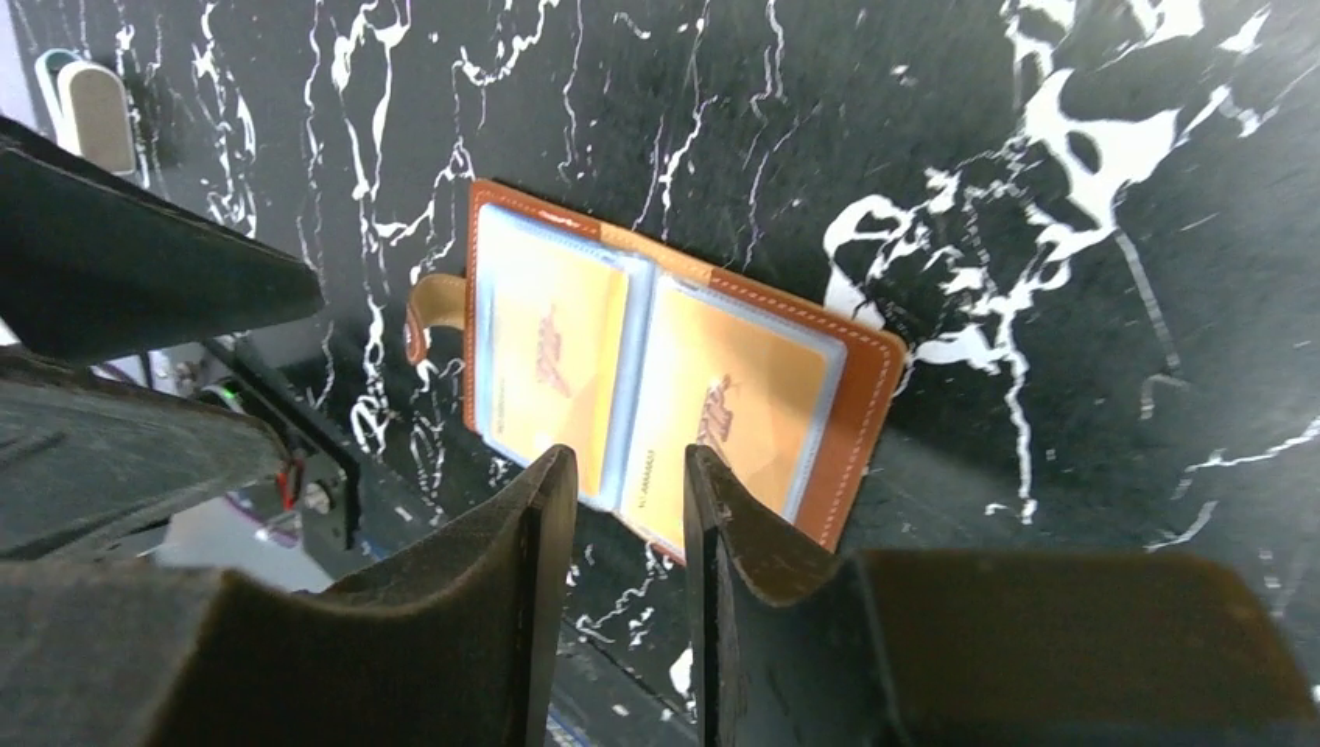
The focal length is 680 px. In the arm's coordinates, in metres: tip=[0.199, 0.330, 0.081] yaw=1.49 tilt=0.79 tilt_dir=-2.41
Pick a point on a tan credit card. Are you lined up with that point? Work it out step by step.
Tan credit card: at (740, 377)
Spot straight below the gripper: (748, 386)
Gap right in the picture ≈ -0.002 m
Gap up in the picture ≈ 0.003 m
Picture right, in the arm's axes = (cos(yaw), sin(yaw)) = (cos(1.49), sin(1.49)) = (0.081, 0.997)
Picture up, in the arm's axes = (-sin(yaw), cos(yaw)) = (-0.997, 0.081)
Move = gap right * picture right + gap up * picture up = -0.002 * (0.081, 0.997) + 0.003 * (-0.997, 0.081) = (-0.003, -0.002) m
Goal = tip + move = (0.199, 0.330) + (-0.003, -0.002) = (0.196, 0.328) m
Distance to move = sqrt((-0.003)^2 + (-0.002)^2) = 0.004 m
Lined up (within 0.02 m)? 0.004 < 0.02, so yes
